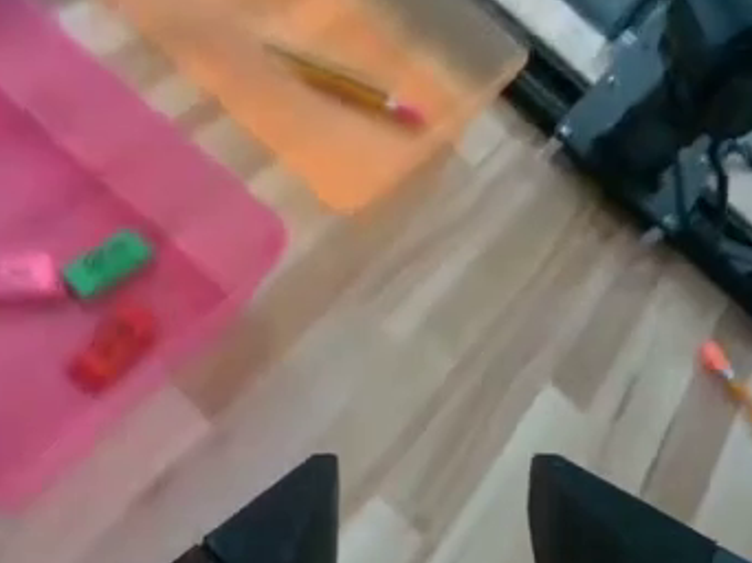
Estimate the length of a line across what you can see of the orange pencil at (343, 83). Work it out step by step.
Real size ≈ 11.8 cm
Opposite edges: (268, 51), (422, 117)
Size in pixels = √((422 − 268)² + (117 − 51)²) = 168 px
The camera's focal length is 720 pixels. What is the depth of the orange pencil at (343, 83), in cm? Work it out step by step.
Distance = focal length × real size / size in pixels = 720 × 11.8 / 168 = 50.6 cm
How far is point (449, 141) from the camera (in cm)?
52.9
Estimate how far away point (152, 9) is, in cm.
46.7
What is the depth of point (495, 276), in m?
0.49
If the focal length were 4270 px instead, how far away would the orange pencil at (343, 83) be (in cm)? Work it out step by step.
Distance = focal length × real size / size in pixels = 4270 × 11.8 / 168 = 299.9 cm
